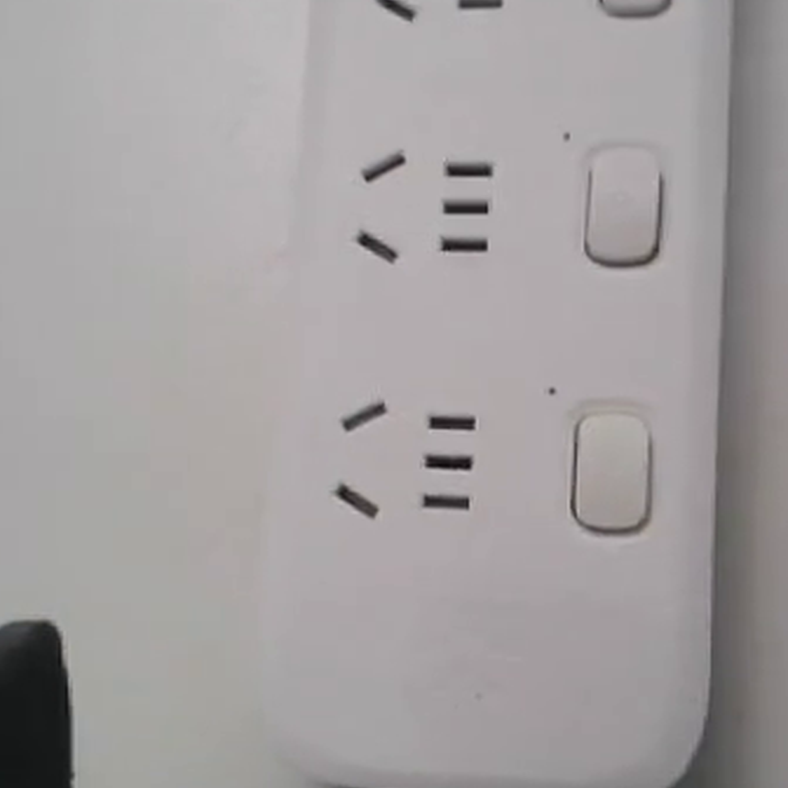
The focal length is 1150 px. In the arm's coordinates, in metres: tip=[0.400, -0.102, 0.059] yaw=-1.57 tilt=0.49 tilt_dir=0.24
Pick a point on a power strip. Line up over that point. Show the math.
Power strip: at (488, 585)
Going straight down, the gripper lands at: (500, 695)
Error right in the image ≈ -0.002 m
Error up in the image ≈ 0.016 m
Image right, in the arm's axes = (cos(yaw), sin(yaw)) = (cos(-1.57), sin(-1.57)) = (0.001, -1.000)
Image up, in the arm's axes = (-sin(yaw), cos(yaw)) = (1.000, 0.001)
Move = error right × image right + error up × image up = -0.002 × (0.001, -1.000) + 0.016 × (1.000, 0.001) = (0.016, 0.002) m
Goal = tip + move = (0.400, -0.102) + (0.016, 0.002) = (0.416, -0.100) m
Length of the move = √(0.016² + 0.002²) = 0.016 m
Lined up before moving (within 0.02 m)? 0.016 < 0.02, so yes
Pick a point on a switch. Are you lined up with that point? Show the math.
Switch: at (615, 449)
Going straight down, the gripper lands at: (500, 695)
Error right in the image ≈ 0.017 m
Error up in the image ≈ 0.036 m
Image right, in the arm's axes = (cos(yaw), sin(yaw)) = (cos(-1.57), sin(-1.57)) = (0.001, -1.000)
Image up, in the arm's axes = (-sin(yaw), cos(yaw)) = (1.000, 0.001)
Move = error right × image right + error up × image up = 0.017 × (0.001, -1.000) + 0.036 × (1.000, 0.001) = (0.036, -0.017) m
Goal = tip + move = (0.400, -0.102) + (0.036, -0.017) = (0.436, -0.119) m
Length of the move = √(0.036² + (-0.017)²) = 0.040 m
Lined up (within 0.02 m)? 0.040 ≥ 0.02, so no
